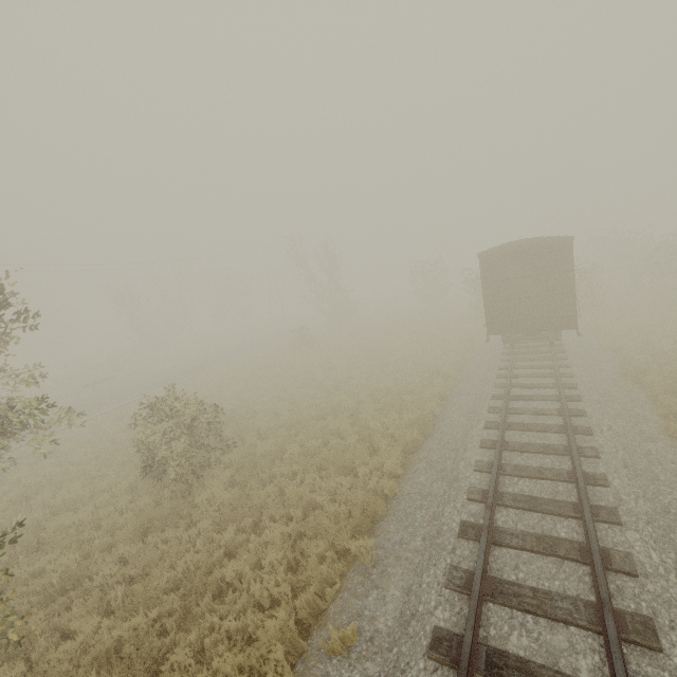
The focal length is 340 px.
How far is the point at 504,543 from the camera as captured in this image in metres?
5.73

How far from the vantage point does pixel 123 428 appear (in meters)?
16.9

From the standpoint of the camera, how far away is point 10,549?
867cm

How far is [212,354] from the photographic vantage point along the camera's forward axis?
33.2 meters

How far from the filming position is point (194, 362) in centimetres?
3091

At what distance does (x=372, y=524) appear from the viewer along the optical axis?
7441mm

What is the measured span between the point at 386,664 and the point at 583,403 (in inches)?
350

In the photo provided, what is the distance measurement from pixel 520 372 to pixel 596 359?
3275 millimetres

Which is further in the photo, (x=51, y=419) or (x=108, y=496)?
(x=108, y=496)

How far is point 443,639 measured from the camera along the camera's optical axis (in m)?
4.46

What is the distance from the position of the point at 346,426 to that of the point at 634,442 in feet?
25.9

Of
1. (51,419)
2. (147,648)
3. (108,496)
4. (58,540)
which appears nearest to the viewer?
(147,648)

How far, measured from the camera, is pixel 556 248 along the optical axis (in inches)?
522

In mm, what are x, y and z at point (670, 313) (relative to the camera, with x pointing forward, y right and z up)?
(17984, 17619, 1321)

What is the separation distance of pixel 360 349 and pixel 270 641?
18.4m

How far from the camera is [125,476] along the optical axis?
11852 millimetres

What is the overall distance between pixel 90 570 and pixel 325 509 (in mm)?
5311

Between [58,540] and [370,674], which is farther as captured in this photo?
[58,540]

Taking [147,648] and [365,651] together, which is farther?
[147,648]

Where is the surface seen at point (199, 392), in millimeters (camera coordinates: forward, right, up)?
(20000, -8219, -3219)

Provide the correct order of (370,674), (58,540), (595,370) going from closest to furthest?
(370,674)
(58,540)
(595,370)

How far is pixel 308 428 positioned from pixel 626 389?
10721 mm

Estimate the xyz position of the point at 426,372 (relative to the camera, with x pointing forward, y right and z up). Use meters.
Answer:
(16.36, 4.27, -1.66)
